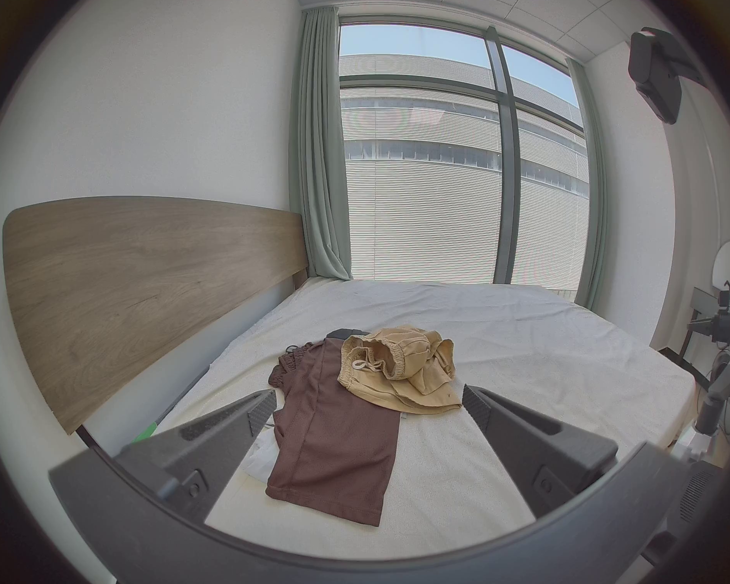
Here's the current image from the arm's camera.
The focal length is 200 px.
Guess how far the point at [542, 245] is from the lens. Answer in centimetres. No need to be exact.
136 cm.
how far away is the point at [342, 262] from the camera in this shot
Answer in centimetres. No need to be exact.
146 cm.
How far away does the point at [498, 262] sit from the point where this was shot? Answer in centimetres. No need to be exact.
154 cm.
Can you tell how far the point at [277, 186] is from the camera? Answer in centimetres. No need to be exact.
105 cm.
Find the depth of the point at [312, 270]. Answer in centimetres. No need to be exact.
145 cm.
What is the distance between the camera and the point at [419, 274]? Answer in centimetres. No need to be exact.
158 cm.
Estimate, in the real 3D scene, the distance from the point at [277, 186] to the point at [542, 245]. Answer in centimetres. No need to be exact.
211 cm.
